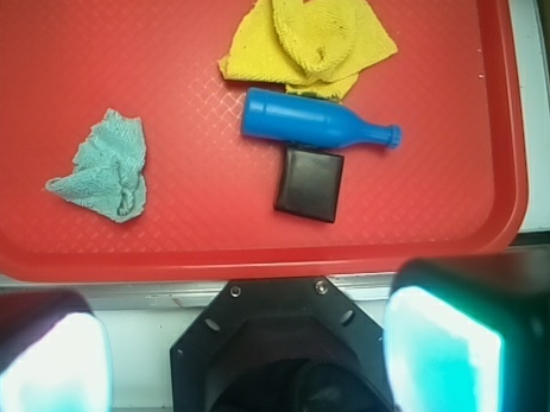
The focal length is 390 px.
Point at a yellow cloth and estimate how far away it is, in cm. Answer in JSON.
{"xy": [310, 37], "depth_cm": 27.2}
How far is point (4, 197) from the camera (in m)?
0.281
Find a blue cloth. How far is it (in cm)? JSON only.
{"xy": [103, 168], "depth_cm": 25.5}
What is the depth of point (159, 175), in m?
0.285
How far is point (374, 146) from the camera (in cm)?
29.0
